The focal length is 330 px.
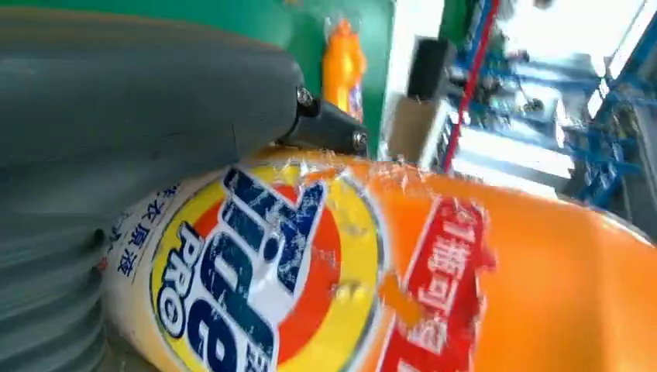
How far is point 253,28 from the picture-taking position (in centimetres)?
37.6
